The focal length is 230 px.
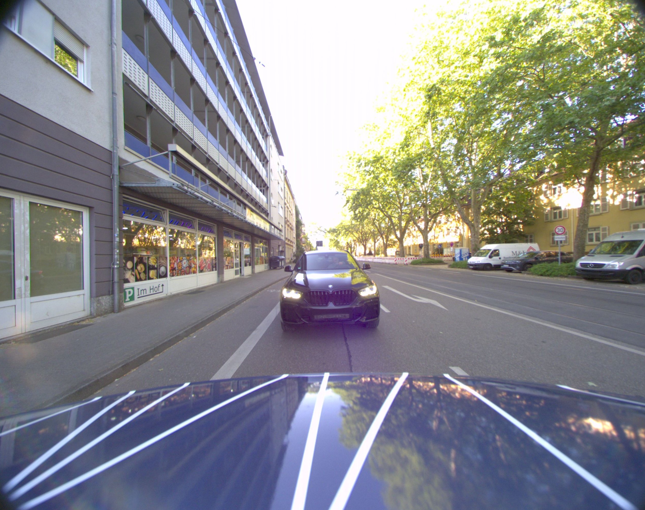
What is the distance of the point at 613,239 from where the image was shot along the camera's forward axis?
1176 centimetres

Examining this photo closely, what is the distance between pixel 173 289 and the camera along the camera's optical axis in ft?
27.5

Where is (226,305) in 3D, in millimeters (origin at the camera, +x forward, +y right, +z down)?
(7638, -3093, 1632)

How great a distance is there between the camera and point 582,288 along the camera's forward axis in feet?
32.3

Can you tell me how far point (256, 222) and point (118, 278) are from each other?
905 cm

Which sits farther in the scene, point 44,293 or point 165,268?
point 165,268

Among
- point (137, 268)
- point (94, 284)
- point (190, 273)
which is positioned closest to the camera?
point (94, 284)

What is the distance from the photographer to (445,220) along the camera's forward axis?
162ft

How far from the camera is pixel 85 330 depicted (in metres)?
4.93

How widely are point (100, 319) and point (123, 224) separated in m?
2.43

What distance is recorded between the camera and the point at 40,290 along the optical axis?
4425 millimetres

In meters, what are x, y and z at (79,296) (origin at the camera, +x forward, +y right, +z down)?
(5.11, -5.19, 0.88)

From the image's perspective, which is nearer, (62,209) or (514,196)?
(62,209)

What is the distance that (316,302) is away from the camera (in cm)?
414

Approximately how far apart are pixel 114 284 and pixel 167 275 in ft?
7.81

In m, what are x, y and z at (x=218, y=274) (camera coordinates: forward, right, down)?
(11.98, -5.28, 0.99)

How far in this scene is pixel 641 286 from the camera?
1045cm

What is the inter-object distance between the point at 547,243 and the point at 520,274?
56.4 ft

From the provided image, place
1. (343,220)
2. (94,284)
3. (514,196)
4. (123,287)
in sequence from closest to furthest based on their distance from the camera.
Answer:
(94,284), (123,287), (514,196), (343,220)

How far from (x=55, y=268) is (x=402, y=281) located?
533 inches

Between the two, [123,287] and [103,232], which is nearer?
[103,232]

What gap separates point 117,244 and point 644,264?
20.7 m

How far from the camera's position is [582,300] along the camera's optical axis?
7.40 m
